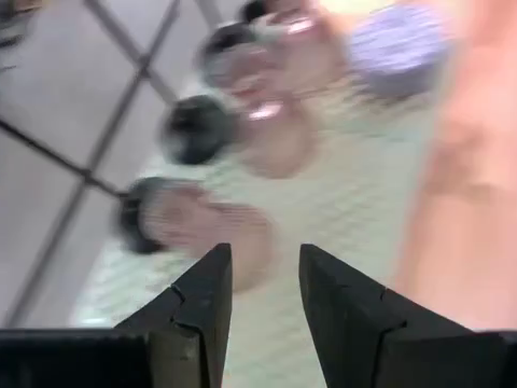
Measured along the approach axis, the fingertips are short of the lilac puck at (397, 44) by 158 mm.
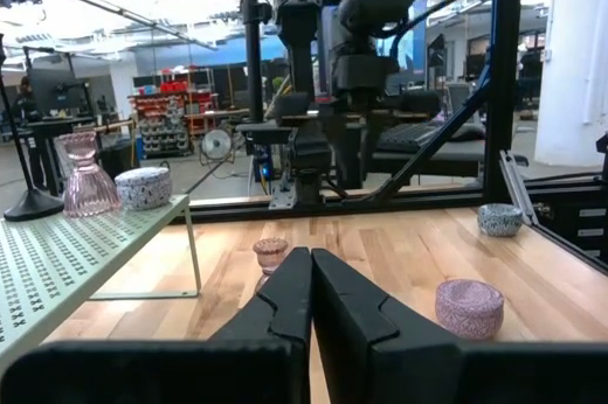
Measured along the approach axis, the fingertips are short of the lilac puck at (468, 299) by 225 mm.
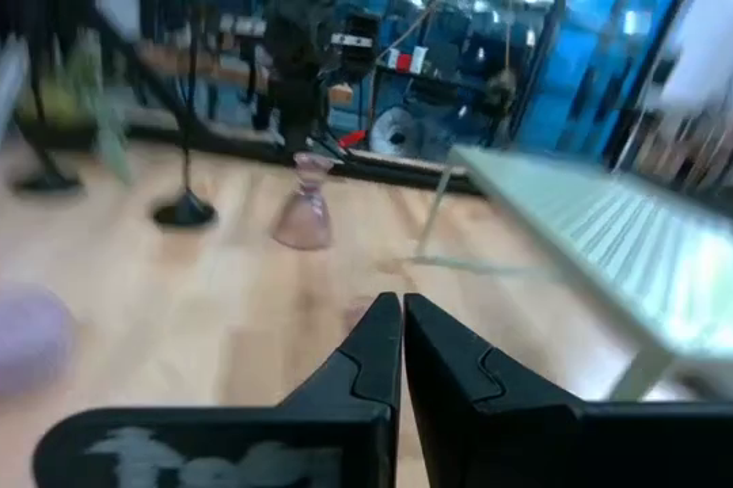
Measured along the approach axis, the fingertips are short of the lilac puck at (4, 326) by 112 mm.
